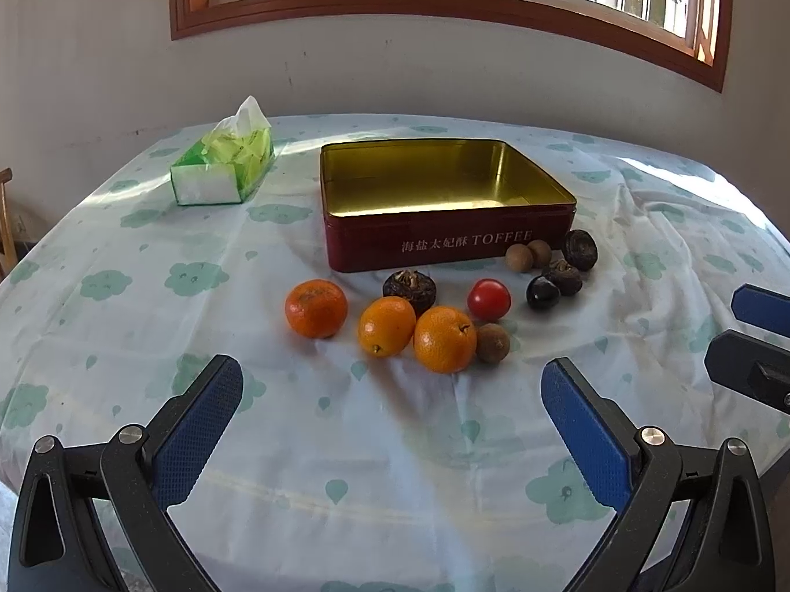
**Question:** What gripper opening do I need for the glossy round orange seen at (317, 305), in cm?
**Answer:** ~4.2 cm

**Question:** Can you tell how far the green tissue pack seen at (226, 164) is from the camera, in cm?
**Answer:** ~35.8 cm

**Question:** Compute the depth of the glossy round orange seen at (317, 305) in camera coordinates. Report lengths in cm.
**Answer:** ~22.2 cm

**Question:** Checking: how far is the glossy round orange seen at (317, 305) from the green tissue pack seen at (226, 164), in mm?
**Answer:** ~234 mm

